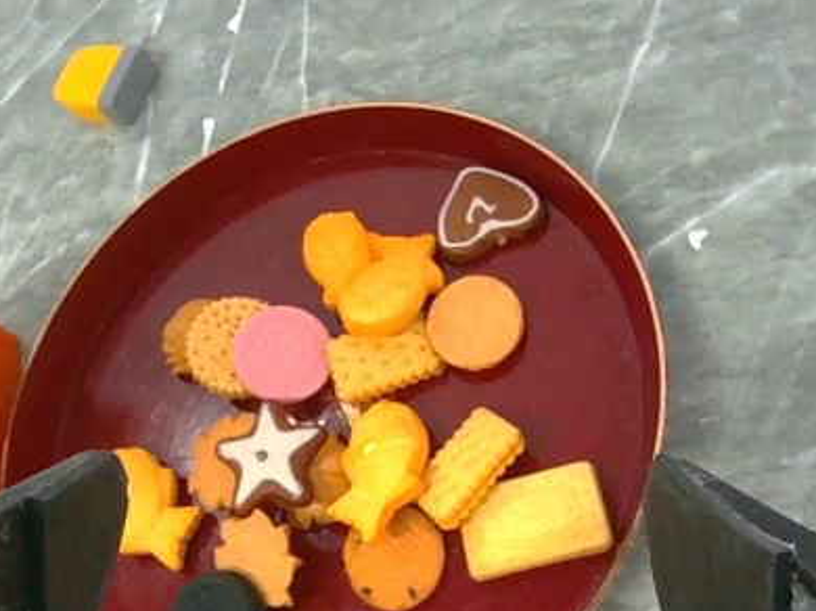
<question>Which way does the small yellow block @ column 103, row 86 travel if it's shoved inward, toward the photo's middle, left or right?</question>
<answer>right</answer>
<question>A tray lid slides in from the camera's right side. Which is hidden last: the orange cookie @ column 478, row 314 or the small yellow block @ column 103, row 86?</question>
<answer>the small yellow block</answer>
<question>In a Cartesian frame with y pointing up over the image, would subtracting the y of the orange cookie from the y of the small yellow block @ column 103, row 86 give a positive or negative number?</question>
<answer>positive</answer>
